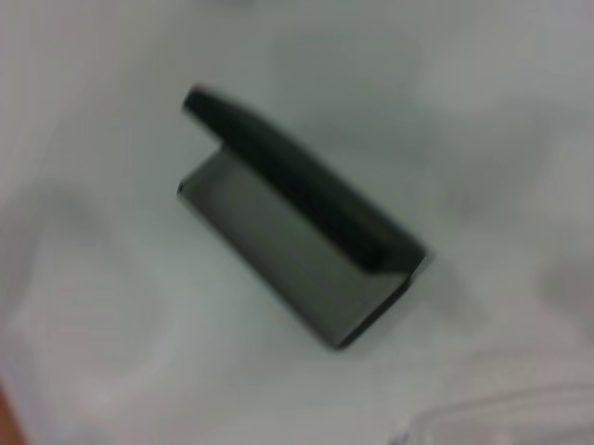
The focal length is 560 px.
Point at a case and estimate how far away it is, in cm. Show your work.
Pixel: (298, 232)
Opposite edges: (242, 257), (320, 163)
Size in the image = √((320 - 242)² + (257 - 163)²) = 122 px
Physical size ≈ 8.6 cm
Depth = focal length · physical size / size in the image = 560 · 8.6 / 122 = 39.5 cm
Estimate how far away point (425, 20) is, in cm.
42.5
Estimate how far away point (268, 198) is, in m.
0.388
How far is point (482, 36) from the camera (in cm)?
40.9
